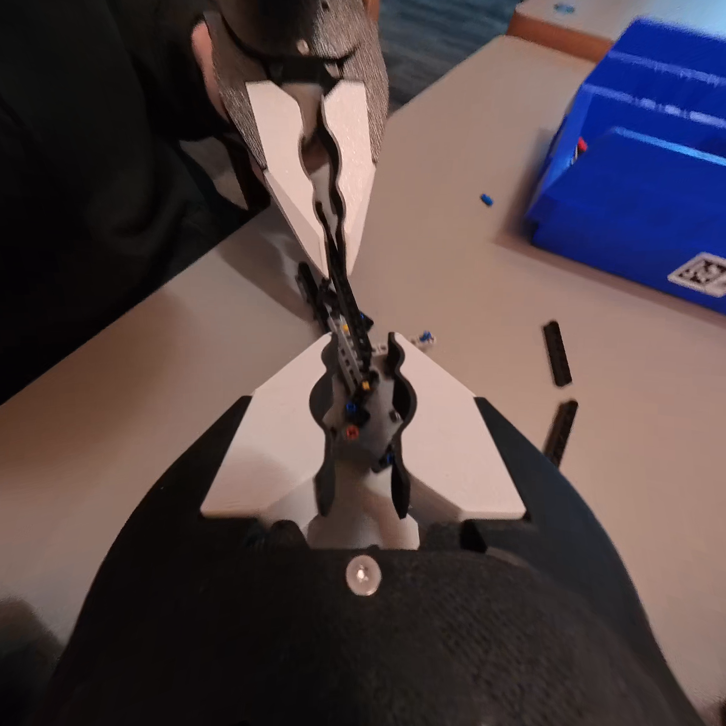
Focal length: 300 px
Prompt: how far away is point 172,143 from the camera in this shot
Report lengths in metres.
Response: It's about 0.308 metres away.

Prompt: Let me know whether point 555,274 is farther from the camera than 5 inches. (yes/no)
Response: Yes.

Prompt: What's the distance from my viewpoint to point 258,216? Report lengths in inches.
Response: Around 11.3 inches.

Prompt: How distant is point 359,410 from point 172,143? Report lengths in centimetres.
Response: 34.3 centimetres

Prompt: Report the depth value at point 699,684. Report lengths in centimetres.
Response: The depth is 15.5 centimetres.

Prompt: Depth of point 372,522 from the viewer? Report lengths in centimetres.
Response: Approximately 18.1 centimetres.

